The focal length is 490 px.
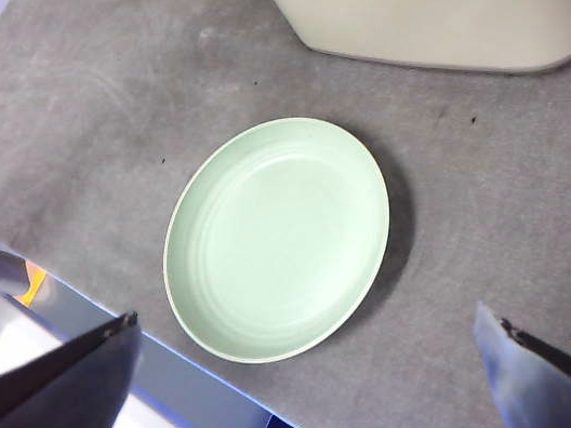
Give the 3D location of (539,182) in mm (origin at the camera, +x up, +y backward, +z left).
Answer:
(21, -320, -170)

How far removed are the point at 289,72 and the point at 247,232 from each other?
162 millimetres

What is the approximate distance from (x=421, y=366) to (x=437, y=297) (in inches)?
1.86

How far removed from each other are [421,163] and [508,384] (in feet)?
0.891

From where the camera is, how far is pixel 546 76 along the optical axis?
1.128 ft

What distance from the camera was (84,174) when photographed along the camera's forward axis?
554 mm

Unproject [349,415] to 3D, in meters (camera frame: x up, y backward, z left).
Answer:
(-0.137, -0.325, -0.044)

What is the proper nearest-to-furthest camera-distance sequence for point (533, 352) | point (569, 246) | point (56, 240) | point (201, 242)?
point (533, 352) < point (569, 246) < point (201, 242) < point (56, 240)

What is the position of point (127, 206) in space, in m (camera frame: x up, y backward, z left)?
(0.007, -0.504, 0.159)

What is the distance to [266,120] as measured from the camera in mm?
458

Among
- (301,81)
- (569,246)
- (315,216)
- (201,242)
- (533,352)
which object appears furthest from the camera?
(301,81)

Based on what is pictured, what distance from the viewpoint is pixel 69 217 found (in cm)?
54.0

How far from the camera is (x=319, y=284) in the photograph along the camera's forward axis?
1.196ft

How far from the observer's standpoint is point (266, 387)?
362mm

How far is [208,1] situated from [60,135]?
0.772ft

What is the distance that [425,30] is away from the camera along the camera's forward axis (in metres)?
0.336

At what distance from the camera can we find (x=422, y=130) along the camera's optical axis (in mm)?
376

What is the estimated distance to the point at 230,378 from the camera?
1.241 ft

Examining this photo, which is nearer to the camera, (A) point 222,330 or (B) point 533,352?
(B) point 533,352

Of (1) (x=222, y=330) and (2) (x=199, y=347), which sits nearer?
(1) (x=222, y=330)

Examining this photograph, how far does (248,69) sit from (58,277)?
0.285m

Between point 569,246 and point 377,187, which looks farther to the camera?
point 377,187
